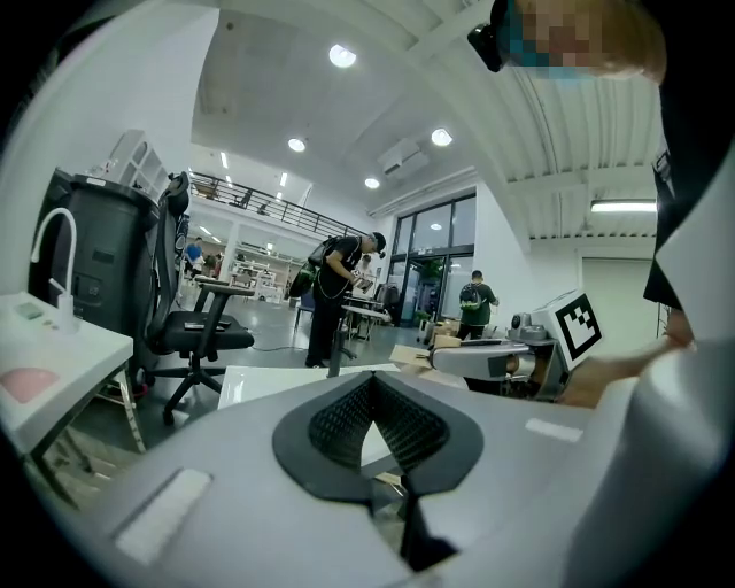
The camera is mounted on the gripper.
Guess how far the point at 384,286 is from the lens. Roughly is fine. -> The range from the camera to the point at 384,286 is 5.9m.
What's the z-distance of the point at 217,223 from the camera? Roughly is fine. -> Seen from the camera, the point at 217,223 lies at a depth of 3.8m.
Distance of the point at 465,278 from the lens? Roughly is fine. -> The camera is separated from the point at 465,278 by 4.3m.
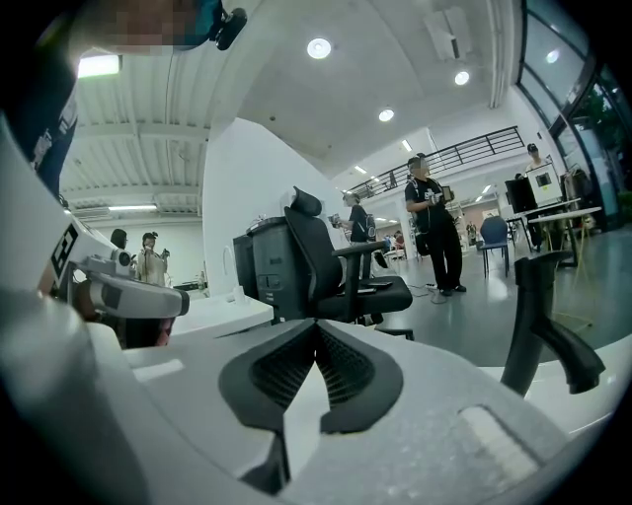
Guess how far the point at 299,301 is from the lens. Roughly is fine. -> The range from the camera to the point at 299,301 is 1.0m.
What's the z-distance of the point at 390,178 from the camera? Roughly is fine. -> Seen from the camera, the point at 390,178 lies at a depth of 4.8m.
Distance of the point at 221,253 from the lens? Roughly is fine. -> The camera is separated from the point at 221,253 by 1.1m.
